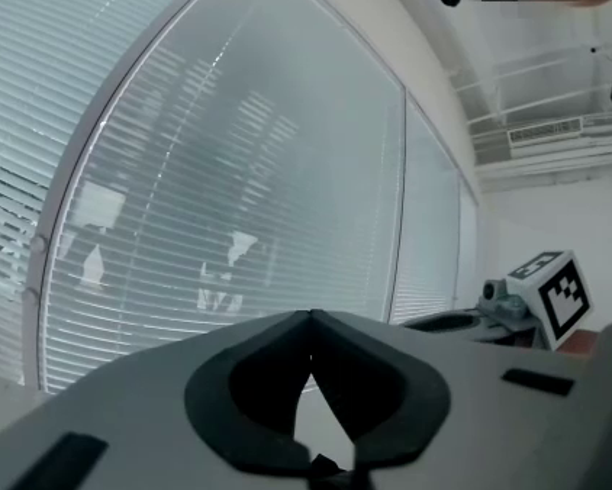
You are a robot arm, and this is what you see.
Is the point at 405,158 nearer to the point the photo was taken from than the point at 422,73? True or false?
True.

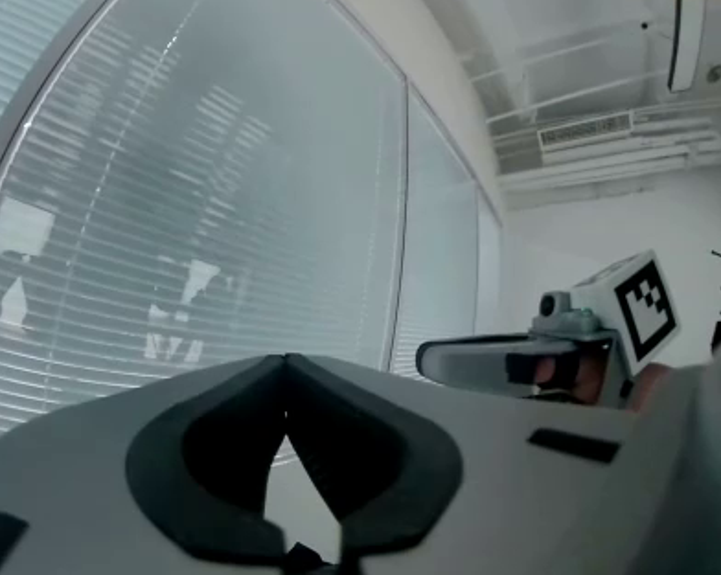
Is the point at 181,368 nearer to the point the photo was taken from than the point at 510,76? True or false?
True.

